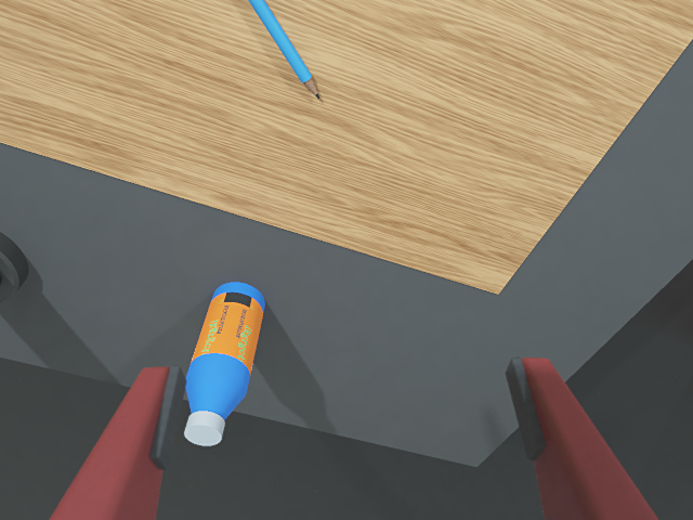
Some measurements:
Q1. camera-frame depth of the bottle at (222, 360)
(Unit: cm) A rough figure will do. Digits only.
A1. 44

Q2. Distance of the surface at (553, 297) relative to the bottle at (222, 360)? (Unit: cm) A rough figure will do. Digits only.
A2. 33

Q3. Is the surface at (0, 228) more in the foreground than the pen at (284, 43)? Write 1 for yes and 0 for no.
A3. 0

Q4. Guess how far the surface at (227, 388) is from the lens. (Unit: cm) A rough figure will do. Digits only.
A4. 43

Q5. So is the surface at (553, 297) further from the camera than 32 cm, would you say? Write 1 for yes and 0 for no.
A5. 1

